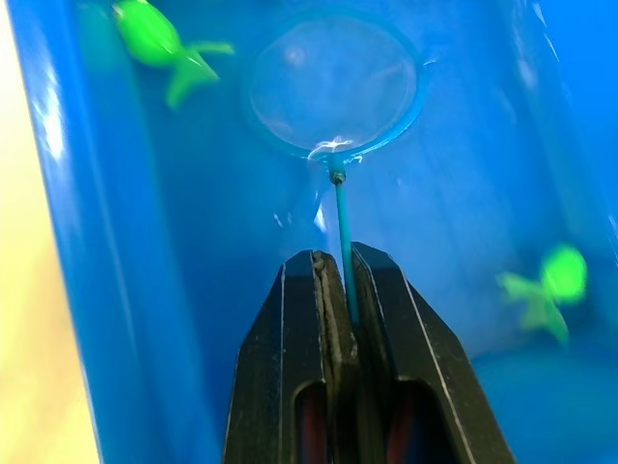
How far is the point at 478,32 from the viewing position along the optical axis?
0.525ft

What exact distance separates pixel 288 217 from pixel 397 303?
0.077 meters

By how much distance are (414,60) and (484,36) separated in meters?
0.037

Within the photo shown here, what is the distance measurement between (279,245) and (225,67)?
72 millimetres

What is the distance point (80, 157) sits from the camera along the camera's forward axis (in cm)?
8.2

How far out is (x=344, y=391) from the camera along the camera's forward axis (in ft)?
0.203

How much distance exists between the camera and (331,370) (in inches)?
2.41

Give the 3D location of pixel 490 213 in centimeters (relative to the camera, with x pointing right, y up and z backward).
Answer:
(7.3, 0.6, -15.2)

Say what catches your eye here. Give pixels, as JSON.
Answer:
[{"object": "net", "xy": [333, 94]}]

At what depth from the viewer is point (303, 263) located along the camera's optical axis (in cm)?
8.1

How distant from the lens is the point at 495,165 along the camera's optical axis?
0.156 m

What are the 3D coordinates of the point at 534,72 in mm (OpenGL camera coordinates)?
(96, 67, -159)

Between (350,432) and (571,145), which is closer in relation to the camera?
(350,432)

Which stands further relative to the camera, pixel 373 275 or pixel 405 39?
pixel 405 39

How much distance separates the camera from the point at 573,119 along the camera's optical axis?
0.154 metres

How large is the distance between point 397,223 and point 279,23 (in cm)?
9.1

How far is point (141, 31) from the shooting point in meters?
0.128

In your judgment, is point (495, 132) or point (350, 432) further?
point (495, 132)
